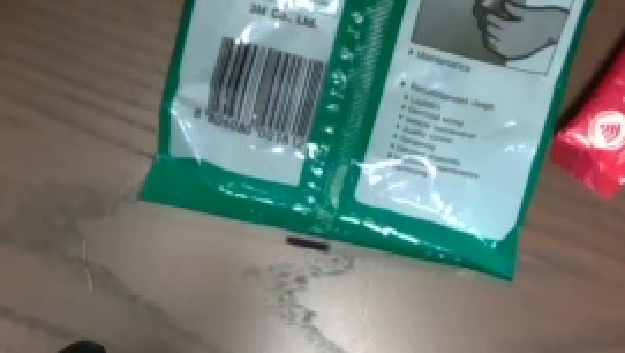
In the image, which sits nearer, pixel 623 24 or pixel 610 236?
pixel 623 24

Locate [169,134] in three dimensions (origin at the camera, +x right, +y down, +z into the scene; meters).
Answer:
(-0.048, -0.015, 0.268)

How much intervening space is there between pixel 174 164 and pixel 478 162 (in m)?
0.106

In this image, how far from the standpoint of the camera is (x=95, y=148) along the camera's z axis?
28.5 centimetres

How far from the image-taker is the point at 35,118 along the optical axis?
0.284 meters

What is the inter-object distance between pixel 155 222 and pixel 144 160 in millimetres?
24

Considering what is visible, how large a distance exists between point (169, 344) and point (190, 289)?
0.083 ft

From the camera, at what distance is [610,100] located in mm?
254

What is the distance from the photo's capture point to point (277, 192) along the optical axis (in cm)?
27.0

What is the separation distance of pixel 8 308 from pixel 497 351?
0.190 meters

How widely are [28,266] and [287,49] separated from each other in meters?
0.132

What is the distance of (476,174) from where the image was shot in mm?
259

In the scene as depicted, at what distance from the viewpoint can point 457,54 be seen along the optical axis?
245 mm

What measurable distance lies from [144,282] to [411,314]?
10.3 centimetres

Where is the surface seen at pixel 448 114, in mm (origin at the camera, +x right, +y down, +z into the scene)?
(47, -21, 252)

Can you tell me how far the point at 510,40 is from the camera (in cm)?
24.3

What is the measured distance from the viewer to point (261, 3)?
0.827ft

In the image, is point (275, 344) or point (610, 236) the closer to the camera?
point (610, 236)

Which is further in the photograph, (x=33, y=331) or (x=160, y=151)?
(x=33, y=331)

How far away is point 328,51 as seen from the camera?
0.252 metres

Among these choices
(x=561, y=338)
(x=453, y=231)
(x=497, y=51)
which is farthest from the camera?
(x=561, y=338)

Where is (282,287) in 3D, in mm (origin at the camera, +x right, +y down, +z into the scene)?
(-10, 42, 297)

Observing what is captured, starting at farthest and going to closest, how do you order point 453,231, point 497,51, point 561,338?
point 561,338, point 453,231, point 497,51
